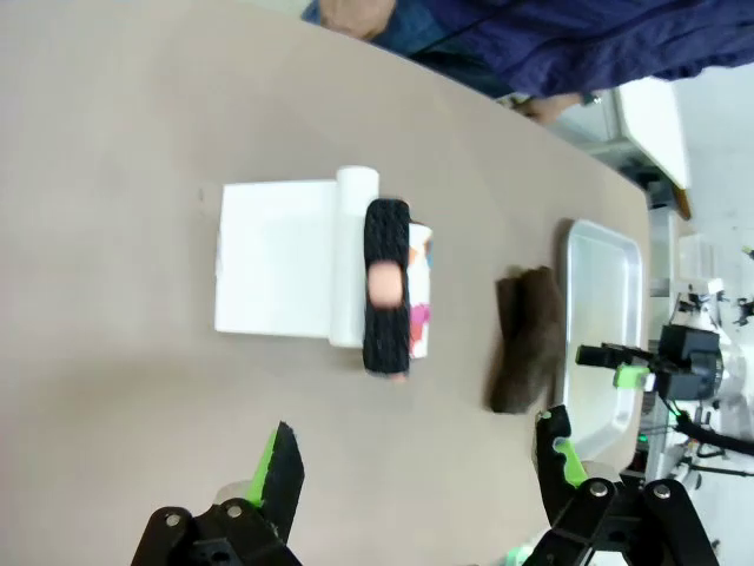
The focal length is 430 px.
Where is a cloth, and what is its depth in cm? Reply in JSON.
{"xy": [529, 339], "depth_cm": 45.4}
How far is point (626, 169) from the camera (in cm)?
285.6
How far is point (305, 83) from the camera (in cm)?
32.0
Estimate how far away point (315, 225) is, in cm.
27.6
